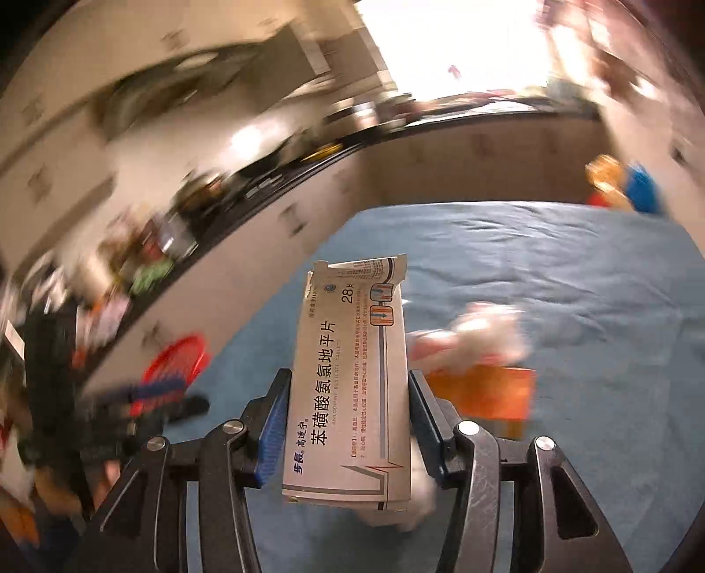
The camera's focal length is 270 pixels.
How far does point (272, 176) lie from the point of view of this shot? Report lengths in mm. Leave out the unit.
1316

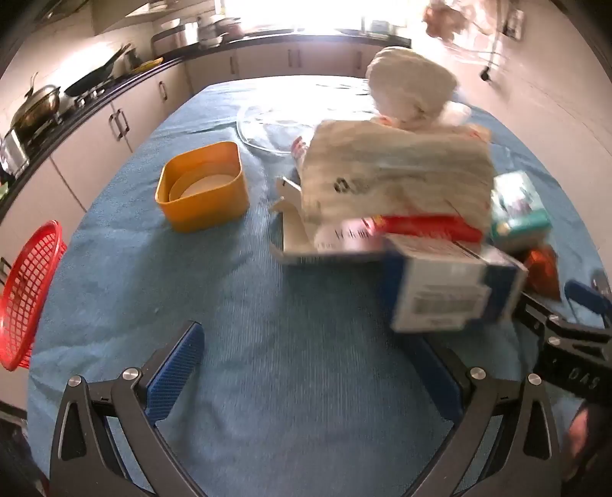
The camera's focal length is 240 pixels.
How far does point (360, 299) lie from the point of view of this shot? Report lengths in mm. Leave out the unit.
122

